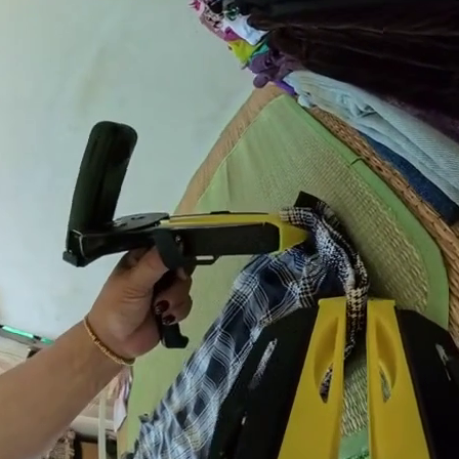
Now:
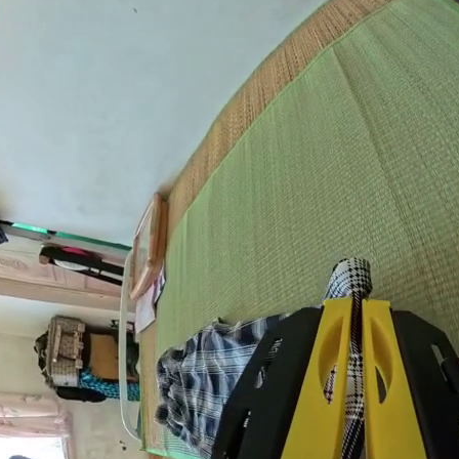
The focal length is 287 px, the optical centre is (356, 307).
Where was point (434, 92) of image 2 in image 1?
[265, 177]
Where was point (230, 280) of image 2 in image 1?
[164, 362]
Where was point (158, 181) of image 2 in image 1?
hidden
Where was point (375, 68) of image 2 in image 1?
[242, 171]
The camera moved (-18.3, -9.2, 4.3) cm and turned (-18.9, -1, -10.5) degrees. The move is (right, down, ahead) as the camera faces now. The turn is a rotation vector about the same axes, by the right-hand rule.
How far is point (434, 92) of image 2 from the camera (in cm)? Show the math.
Match in image 1: (265, 177)
Lens distortion: too large to triangulate
Estimated depth ~ 28.6 cm
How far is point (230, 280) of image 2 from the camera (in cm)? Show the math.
Match in image 1: (164, 362)
Lens distortion: too large to triangulate
Estimated depth ~ 53.7 cm
